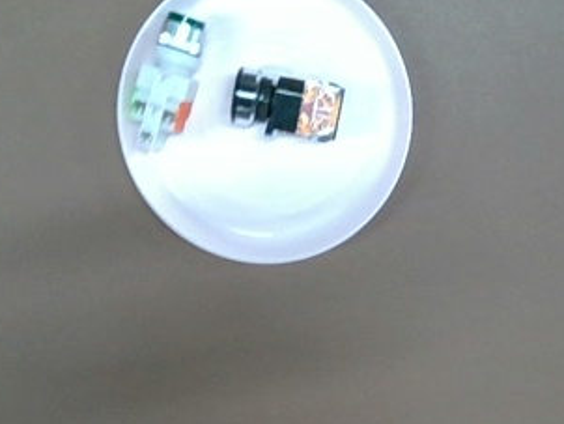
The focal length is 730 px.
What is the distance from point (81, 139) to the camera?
48.7 cm

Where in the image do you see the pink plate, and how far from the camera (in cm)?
(264, 217), 48.7 cm

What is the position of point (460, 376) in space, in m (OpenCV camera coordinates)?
(0.126, 0.116, 0.498)

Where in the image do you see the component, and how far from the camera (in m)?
(161, 92), 0.446 m

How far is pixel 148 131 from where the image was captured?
45.0 centimetres

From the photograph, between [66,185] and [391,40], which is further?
[66,185]

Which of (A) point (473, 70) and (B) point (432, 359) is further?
(B) point (432, 359)

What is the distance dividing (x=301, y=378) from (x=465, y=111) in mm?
214

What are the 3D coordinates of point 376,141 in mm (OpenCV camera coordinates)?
(62, -45, 474)

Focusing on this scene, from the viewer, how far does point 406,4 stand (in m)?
0.463

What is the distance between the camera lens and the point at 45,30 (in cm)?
47.8

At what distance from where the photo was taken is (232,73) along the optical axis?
0.475 metres

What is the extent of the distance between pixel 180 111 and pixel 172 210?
67 mm

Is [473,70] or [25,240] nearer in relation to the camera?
[473,70]

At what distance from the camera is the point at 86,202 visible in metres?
0.494

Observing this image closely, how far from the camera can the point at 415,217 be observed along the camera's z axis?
48.3 centimetres

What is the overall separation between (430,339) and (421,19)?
21.2 cm

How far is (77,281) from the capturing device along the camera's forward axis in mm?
503

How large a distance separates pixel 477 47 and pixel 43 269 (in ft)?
1.061
